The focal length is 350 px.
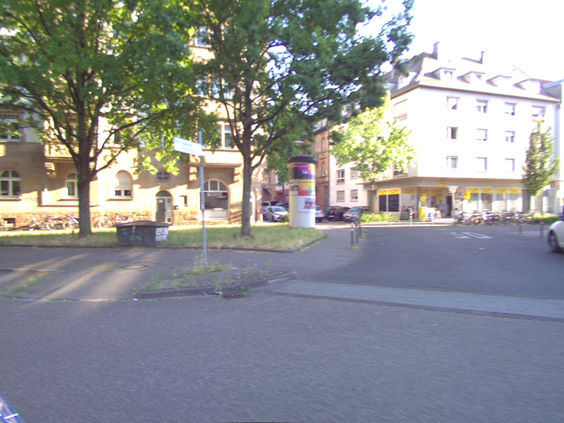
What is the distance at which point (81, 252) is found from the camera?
1127cm

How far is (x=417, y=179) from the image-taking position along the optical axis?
3379 cm

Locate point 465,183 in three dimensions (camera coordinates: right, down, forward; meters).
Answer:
(17.89, -2.72, 35.51)

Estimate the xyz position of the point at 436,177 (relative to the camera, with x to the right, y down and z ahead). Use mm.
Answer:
(14102, -3017, 33073)

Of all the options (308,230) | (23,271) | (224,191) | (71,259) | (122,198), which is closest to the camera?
(23,271)

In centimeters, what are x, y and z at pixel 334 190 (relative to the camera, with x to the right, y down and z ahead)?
(714, -280, 4876)

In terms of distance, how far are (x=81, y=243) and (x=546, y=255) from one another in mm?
14847

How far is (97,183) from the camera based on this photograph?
78.0 feet

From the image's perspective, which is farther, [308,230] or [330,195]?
[330,195]

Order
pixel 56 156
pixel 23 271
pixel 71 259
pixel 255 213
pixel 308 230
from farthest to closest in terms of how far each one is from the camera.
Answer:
pixel 255 213, pixel 56 156, pixel 308 230, pixel 71 259, pixel 23 271

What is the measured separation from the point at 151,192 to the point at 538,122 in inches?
1557

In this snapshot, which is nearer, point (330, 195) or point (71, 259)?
point (71, 259)

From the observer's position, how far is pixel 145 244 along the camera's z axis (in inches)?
462

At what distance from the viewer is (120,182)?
24.7 m

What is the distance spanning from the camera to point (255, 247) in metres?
10.8

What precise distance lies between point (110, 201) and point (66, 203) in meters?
2.72

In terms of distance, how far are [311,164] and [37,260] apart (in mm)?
13346

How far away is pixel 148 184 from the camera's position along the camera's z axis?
25225 mm

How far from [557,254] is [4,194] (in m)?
31.8

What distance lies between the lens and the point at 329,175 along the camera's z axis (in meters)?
49.9

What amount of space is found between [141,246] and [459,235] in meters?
14.7

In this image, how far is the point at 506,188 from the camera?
3723 centimetres

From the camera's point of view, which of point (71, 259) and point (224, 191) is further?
point (224, 191)
